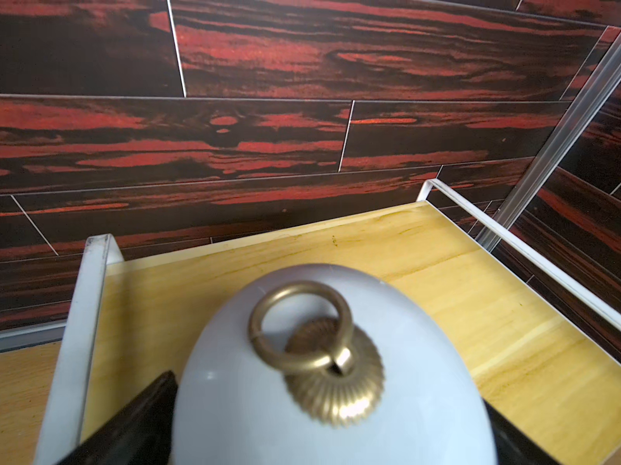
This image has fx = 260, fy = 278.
A string stretched from the surface at (524, 154) to the surface at (30, 42) would measure 31.5 in.
The surface at (452, 399) is at a depth of 2.2 in.
The surface at (470, 398) is at a depth of 2.4 in.
Measured from the camera, the surface at (30, 42) is 8.8 in away.
Along the camera's viewing axis, the surface at (524, 154) is 23.1 in out.
The picture puts the surface at (175, 303) at a depth of 6.2 in.
The picture puts the surface at (22, 439) at a depth of 13.7 in.
The depth at the surface at (262, 71) is 12.0 in.
